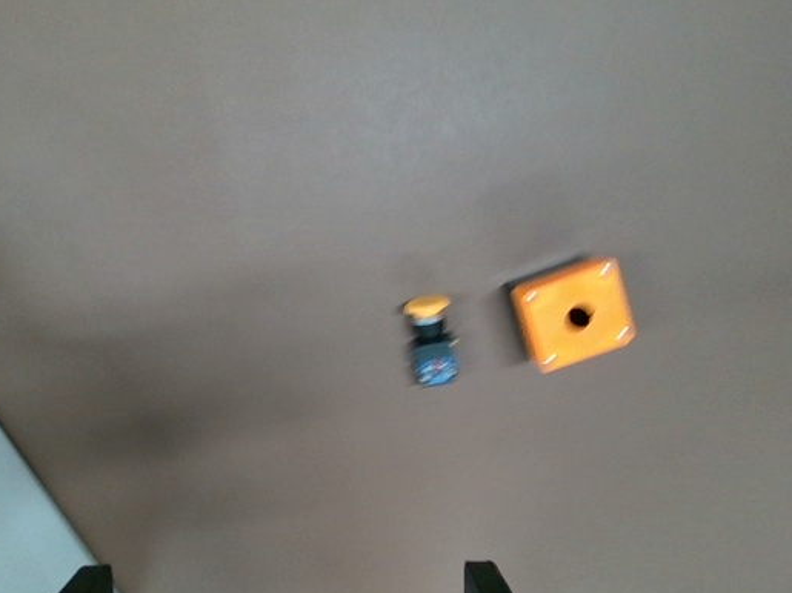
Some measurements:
A gripper closing on the yellow button at (572, 309) needs an opening of about 8.6 centimeters.
